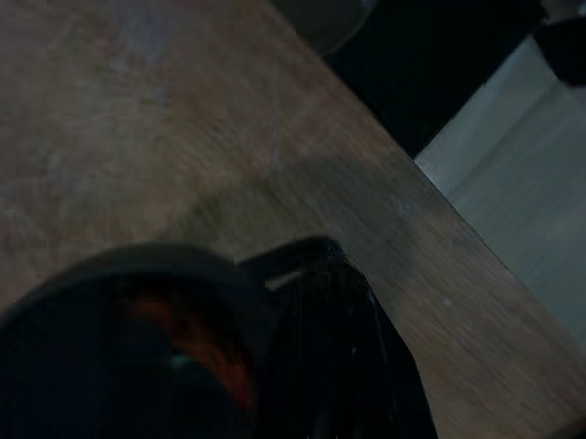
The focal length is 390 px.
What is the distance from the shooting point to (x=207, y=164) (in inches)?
6.42

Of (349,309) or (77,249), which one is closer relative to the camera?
(349,309)

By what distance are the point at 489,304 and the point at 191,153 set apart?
0.577 ft

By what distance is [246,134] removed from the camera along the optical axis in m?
0.164

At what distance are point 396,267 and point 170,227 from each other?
0.110 metres

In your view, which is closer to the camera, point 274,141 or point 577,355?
point 274,141

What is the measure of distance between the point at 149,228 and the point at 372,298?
0.112 meters

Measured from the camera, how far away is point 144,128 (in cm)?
15.5

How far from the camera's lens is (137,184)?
6.28 inches

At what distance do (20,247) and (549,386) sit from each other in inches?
11.65

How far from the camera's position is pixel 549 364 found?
23.1cm

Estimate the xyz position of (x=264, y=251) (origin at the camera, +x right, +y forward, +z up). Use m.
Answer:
(-0.013, 0.175, -0.015)

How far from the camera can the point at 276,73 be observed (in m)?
0.161

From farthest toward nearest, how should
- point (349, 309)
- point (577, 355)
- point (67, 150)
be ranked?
point (577, 355) > point (67, 150) > point (349, 309)

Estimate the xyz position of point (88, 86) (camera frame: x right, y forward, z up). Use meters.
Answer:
(-0.078, 0.148, 0.051)

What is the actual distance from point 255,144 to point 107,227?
0.071 m

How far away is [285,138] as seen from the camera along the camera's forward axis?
0.168 meters

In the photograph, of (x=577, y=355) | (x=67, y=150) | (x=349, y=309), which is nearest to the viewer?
(x=349, y=309)

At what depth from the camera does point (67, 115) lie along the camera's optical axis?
15.0cm

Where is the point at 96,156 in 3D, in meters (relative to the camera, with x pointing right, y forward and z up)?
(-0.079, 0.155, 0.025)

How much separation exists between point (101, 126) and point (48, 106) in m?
0.020

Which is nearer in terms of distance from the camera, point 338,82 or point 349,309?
point 349,309

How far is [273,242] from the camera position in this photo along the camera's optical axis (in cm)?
17.6
